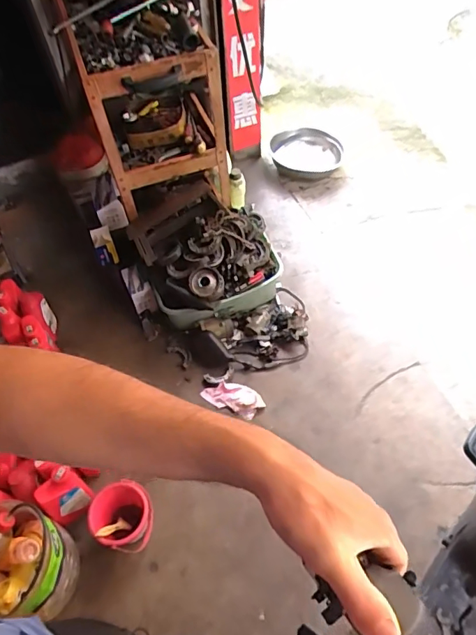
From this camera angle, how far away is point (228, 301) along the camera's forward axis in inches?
64.33

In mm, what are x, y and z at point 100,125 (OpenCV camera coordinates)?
(-397, -553, 1401)

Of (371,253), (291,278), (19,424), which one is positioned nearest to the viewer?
(19,424)

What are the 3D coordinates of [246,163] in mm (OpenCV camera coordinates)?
(40, -706, 2234)

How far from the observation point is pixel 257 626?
1.240 meters

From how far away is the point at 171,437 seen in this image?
35.4 centimetres

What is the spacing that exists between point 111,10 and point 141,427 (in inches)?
58.54

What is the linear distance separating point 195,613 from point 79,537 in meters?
0.378

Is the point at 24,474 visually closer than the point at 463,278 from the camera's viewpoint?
Yes

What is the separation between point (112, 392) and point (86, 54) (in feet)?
4.023

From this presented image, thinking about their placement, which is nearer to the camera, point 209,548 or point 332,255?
point 209,548

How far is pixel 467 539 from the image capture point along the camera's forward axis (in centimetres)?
95.9

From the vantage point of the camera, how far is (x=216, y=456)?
1.147 feet

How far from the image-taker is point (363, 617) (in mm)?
289

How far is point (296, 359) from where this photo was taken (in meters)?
1.675

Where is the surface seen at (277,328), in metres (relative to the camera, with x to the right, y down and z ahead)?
(0.140, 0.038, 1.726)

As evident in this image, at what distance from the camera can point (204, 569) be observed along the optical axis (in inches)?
52.93

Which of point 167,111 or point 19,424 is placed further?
point 167,111

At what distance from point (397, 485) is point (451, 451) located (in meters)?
0.206

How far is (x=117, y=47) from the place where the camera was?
1.330 meters

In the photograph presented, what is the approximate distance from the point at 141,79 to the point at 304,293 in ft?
3.071

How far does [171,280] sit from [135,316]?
0.766 feet

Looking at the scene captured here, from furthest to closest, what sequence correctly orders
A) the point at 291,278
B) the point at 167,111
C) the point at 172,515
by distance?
the point at 291,278
the point at 167,111
the point at 172,515
